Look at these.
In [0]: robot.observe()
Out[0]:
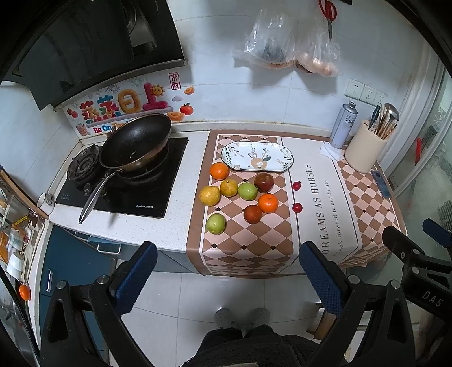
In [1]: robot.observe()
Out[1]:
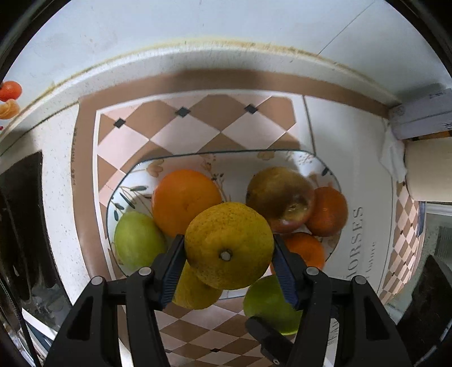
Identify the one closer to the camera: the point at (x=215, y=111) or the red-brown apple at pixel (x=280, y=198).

red-brown apple at pixel (x=280, y=198)

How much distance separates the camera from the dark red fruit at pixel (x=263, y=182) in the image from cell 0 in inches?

22

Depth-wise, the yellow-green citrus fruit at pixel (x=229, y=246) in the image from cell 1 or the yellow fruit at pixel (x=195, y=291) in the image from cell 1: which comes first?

yellow-green citrus fruit

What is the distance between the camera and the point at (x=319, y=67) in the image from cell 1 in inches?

7

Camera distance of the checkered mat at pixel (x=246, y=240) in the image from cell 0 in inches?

19

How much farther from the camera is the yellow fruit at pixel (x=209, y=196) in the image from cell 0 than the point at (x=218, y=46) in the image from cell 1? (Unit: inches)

15

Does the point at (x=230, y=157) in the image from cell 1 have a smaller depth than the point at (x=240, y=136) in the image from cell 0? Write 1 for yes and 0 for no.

1

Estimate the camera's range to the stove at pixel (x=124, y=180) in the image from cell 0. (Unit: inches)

25

